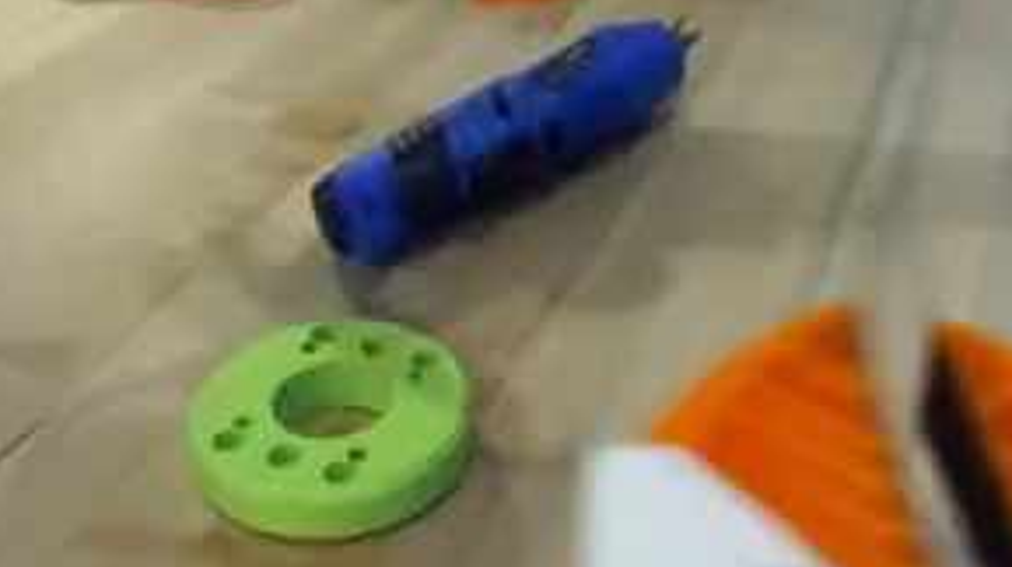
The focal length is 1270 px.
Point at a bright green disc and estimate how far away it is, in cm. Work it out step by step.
Location: (334, 404)
Endpoints: (190, 428), (470, 428)
Size in pixels = 470 - 190 = 280 px
Physical size ~ 8.6 cm
Distance from the camera = focal length * physical size / size in pixels = 1270 * 8.6 / 280 = 39.0 cm
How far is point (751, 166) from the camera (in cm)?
57.0
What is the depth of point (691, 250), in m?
0.513
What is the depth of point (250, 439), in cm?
38.8
